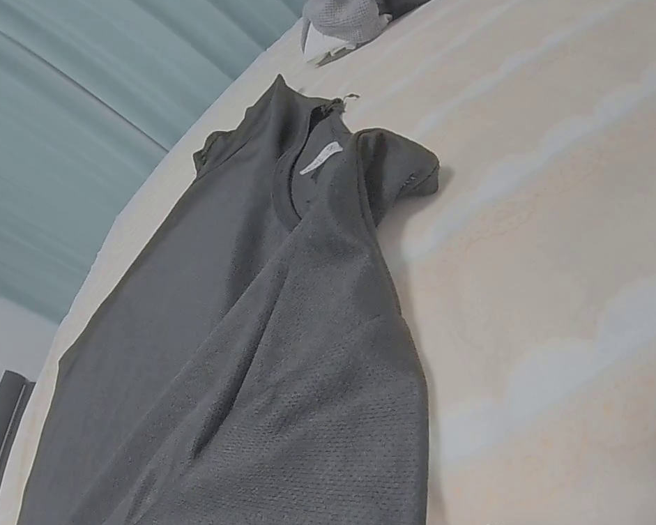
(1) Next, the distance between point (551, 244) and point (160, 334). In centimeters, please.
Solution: 26.6
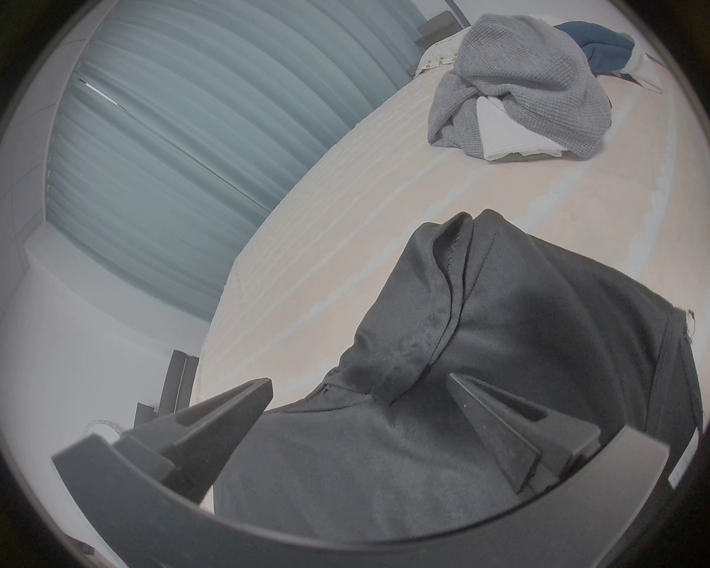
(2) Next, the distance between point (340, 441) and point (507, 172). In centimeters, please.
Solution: 26.9
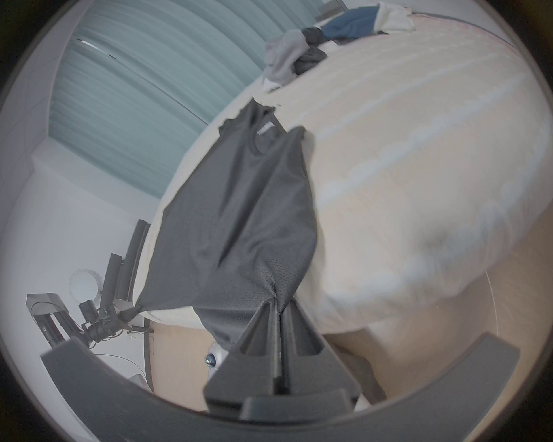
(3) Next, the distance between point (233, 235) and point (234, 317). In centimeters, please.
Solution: 8.5
